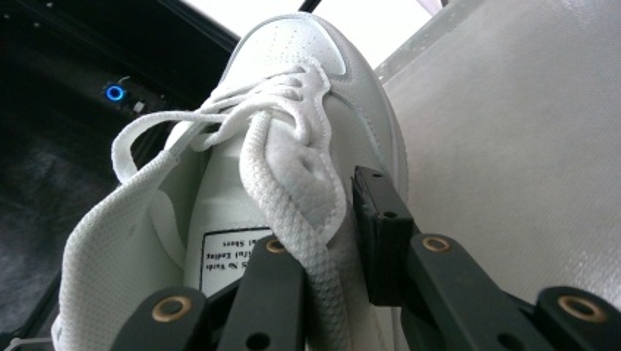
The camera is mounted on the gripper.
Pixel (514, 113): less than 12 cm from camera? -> no
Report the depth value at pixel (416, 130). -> 22.6 cm.
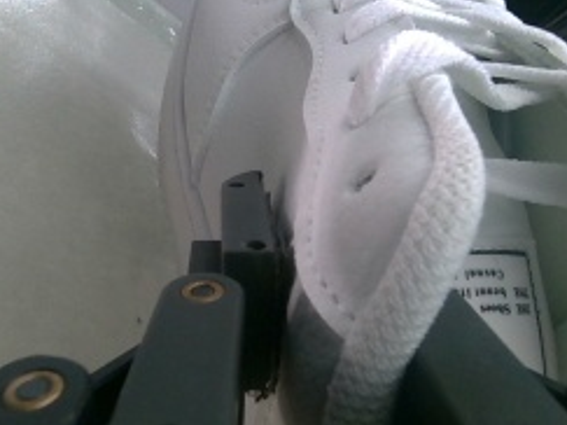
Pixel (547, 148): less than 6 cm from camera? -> no
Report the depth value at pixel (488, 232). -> 13.0 cm.
